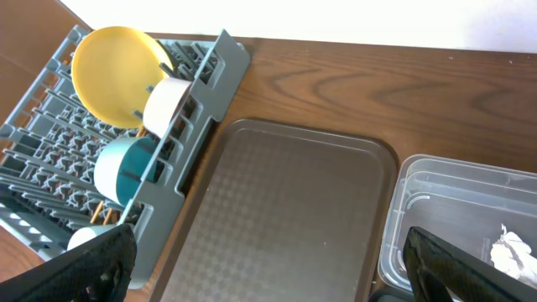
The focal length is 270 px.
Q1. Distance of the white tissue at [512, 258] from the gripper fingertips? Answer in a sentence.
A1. From the end effector fingertips to the white tissue at [512, 258] it is 335 millimetres.

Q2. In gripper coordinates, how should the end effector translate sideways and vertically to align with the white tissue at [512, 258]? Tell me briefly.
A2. Move 261 millimetres right and 153 millimetres down.

